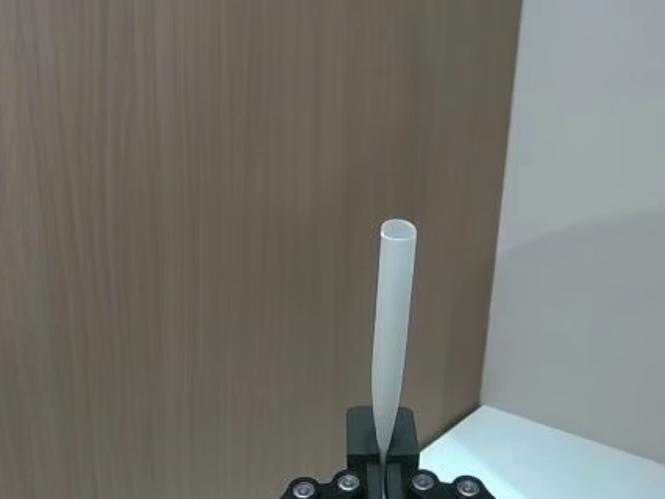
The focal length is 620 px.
Depth of the spot at (x=153, y=166) from the viewer in metres? Use a full sentence.
=> The spot at (x=153, y=166) appears at a camera distance of 0.331 m.
which is deeper the spot at (x=7, y=120) or the spot at (x=131, y=404)
Use a full sentence.
=> Comparing the spot at (x=7, y=120) with the spot at (x=131, y=404), the object at greater depth is the spot at (x=131, y=404).
how far between the spot at (x=597, y=317) and the spot at (x=153, y=166)
Give it in metres. Use a full sentence.
=> The Euclidean distance from the spot at (x=597, y=317) to the spot at (x=153, y=166) measures 0.498 m.
